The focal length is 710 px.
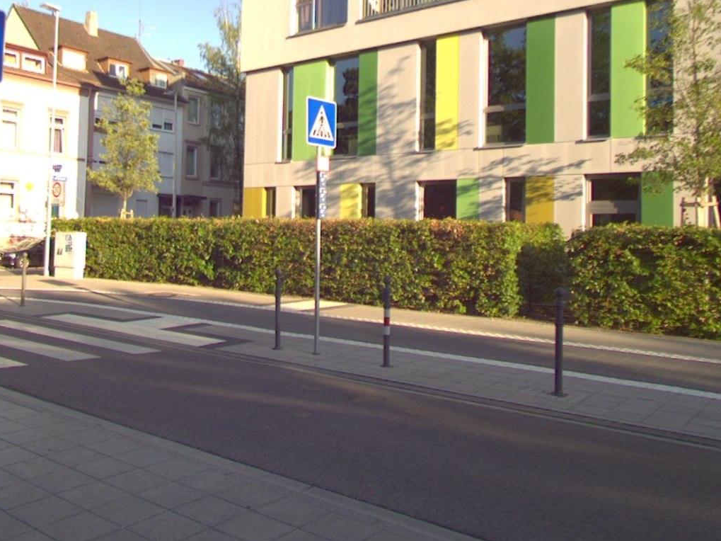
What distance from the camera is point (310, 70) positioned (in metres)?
21.2

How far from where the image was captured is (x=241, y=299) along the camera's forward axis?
16005 mm

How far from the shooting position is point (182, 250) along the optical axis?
18360mm

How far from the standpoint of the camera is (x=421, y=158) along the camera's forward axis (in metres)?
19.3

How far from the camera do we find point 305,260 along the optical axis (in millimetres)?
16187

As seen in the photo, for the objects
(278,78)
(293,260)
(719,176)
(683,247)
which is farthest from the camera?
(278,78)

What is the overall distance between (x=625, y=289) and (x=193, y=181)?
39.4m

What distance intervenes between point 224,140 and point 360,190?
32.8 meters

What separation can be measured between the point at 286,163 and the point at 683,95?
10559 millimetres

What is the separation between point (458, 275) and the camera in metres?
14.3

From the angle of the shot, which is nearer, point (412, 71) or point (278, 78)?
point (412, 71)

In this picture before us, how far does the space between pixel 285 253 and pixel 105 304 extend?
172 inches

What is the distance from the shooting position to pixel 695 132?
16.0 metres

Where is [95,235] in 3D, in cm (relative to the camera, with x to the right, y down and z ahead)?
(-801, -98, 2047)

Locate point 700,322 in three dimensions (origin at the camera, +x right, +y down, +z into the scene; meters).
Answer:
(5.68, 0.81, 13.58)

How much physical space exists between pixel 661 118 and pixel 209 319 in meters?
9.08

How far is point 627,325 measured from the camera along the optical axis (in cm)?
1321

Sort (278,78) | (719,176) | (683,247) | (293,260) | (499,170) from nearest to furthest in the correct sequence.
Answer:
(683,247) → (719,176) → (293,260) → (499,170) → (278,78)

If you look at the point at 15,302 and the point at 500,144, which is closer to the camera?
the point at 15,302

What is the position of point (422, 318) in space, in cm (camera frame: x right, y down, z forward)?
(108, 84, 1368)

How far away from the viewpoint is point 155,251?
18.9 metres

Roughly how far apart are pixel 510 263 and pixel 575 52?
20.4 ft

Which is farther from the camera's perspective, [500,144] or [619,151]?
[500,144]
